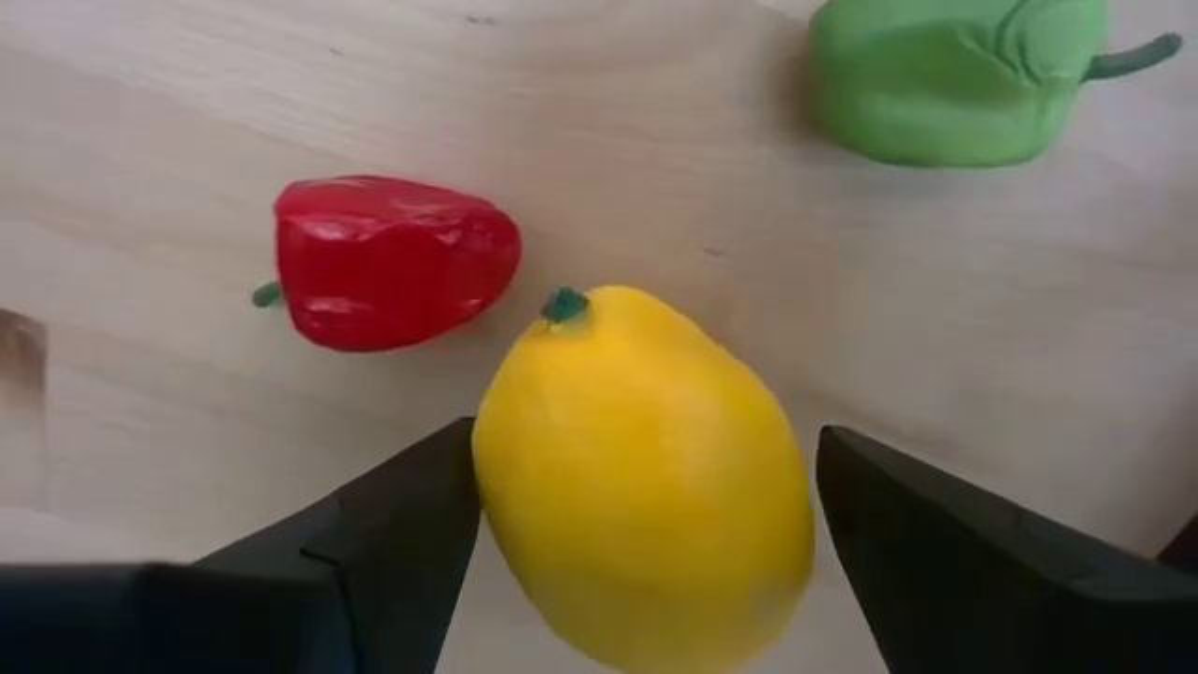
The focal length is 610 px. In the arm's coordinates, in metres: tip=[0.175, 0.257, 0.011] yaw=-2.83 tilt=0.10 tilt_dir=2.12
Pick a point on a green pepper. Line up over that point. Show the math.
Green pepper: at (955, 81)
Where the gripper would land: (661, 442)
Offset right in the picture: about 0.035 m
Offset up in the picture: about 0.060 m
Picture right, in the arm's axes = (cos(yaw), sin(yaw)) = (cos(-2.83), sin(-2.83)) = (-0.952, -0.307)
Picture up, in the arm's axes = (-sin(yaw), cos(yaw)) = (0.307, -0.952)
Move = offset right * picture right + offset up * picture up = 0.035 * (-0.952, -0.307) + 0.060 * (0.307, -0.952) = (-0.015, -0.068) m
New position = tip + move = (0.175, 0.257) + (-0.015, -0.068) = (0.160, 0.189) m
Distance to move = sqrt((-0.015)^2 + (-0.068)^2) = 0.070 m
Lined up before moving (within 0.02 m)? 0.070 >= 0.02, so no
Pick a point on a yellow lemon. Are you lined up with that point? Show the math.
Yellow lemon: at (637, 506)
Where the gripper would land: (661, 442)
Offset right in the picture: about -0.007 m
Offset up in the picture: about 0.013 m (measured in the arm's xy plane; from this camera angle, the point appears below the landing spot)
Picture right, in the arm's axes = (cos(yaw), sin(yaw)) = (cos(-2.83), sin(-2.83)) = (-0.952, -0.307)
Picture up, in the arm's axes = (-sin(yaw), cos(yaw)) = (0.307, -0.952)
Move = offset right * picture right + offset up * picture up = -0.007 * (-0.952, -0.307) + 0.013 * (0.307, -0.952) = (0.011, -0.010) m
New position = tip + move = (0.175, 0.257) + (0.011, -0.010) = (0.186, 0.247) m
Distance to move = sqrt(0.011^2 + (-0.010)^2) = 0.015 m
Lined up (within 0.02 m)? 0.015 < 0.02, so yes
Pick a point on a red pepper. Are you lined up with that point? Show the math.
Red pepper: at (384, 259)
Where the gripper would land: (661, 442)
Offset right in the picture: about -0.042 m
Offset up in the picture: about 0.037 m
Picture right, in the arm's axes = (cos(yaw), sin(yaw)) = (cos(-2.83), sin(-2.83)) = (-0.952, -0.307)
Picture up, in the arm's axes = (-sin(yaw), cos(yaw)) = (0.307, -0.952)
Move = offset right * picture right + offset up * picture up = -0.042 * (-0.952, -0.307) + 0.037 * (0.307, -0.952) = (0.051, -0.022) m
New position = tip + move = (0.175, 0.257) + (0.051, -0.022) = (0.226, 0.235) m
Distance to move = sqrt(0.051^2 + (-0.022)^2) = 0.056 m
Lined up (within 0.02 m)? 0.056 >= 0.02, so no
